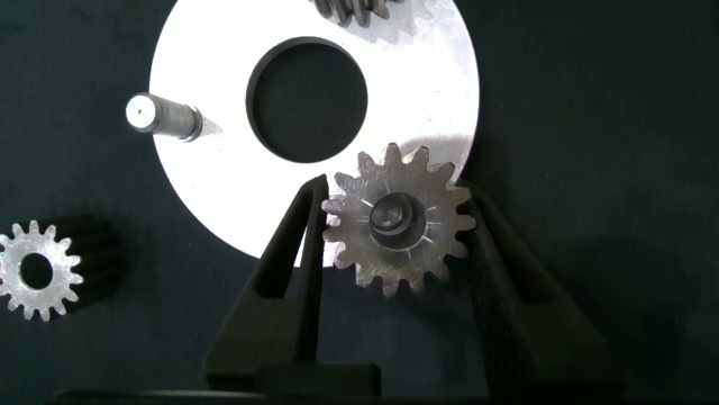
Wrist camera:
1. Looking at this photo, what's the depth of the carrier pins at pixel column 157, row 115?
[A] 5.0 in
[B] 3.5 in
[A] 5.0 in
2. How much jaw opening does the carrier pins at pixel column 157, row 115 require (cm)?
1.3 cm
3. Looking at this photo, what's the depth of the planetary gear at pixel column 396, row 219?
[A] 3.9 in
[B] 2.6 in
[A] 3.9 in
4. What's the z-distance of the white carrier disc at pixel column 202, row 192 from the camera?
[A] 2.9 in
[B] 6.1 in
[B] 6.1 in
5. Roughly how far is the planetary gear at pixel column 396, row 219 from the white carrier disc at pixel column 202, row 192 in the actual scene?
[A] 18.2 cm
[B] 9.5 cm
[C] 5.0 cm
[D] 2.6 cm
[B] 9.5 cm
